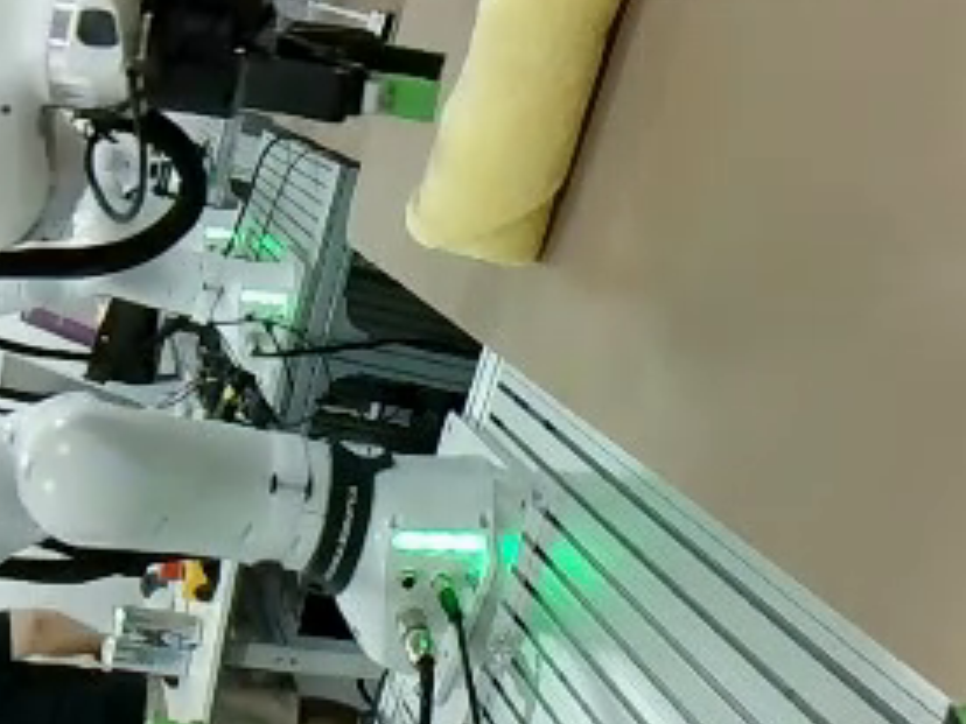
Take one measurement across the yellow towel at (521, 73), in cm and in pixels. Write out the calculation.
Physical span ~ 7.0 cm
Endpoints: (468, 56), (591, 96)
Span in pixels = sqrt((591 - 468)**2 + (96 - 56)**2) = 129 px
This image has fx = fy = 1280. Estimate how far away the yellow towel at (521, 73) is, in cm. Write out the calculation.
Distance from the camera = focal length * physical span / span in pixels = 1280 * 7.0 / 129 = 69.5 cm
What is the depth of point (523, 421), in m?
1.066
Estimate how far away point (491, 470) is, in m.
1.070
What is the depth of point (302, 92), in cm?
66.5
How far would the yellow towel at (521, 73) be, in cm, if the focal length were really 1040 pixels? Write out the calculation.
Distance from the camera = focal length * physical span / span in pixels = 1040 * 7.0 / 129 = 56.4 cm
